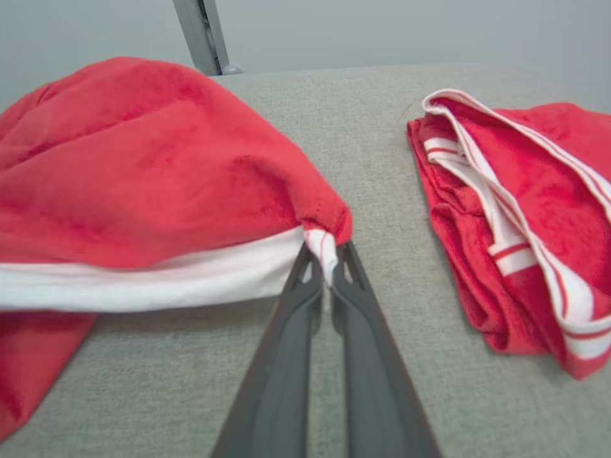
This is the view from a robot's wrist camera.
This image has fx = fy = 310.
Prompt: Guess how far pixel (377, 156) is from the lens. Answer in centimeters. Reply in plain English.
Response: From the lens, pixel (377, 156) is about 20.9 cm away.

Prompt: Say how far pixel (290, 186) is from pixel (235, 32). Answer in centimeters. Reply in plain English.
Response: As the crow flies, pixel (290, 186) to pixel (235, 32) is 54.0 cm.

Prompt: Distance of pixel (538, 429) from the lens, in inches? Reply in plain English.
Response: The depth of pixel (538, 429) is 4.4 in.

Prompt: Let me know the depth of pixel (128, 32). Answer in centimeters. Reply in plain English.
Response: Pixel (128, 32) lies at roughly 53.0 cm from the camera.

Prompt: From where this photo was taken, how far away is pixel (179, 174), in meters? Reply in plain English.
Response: The distance from the camera to pixel (179, 174) is 0.121 m.

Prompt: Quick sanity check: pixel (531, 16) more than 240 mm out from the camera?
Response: yes

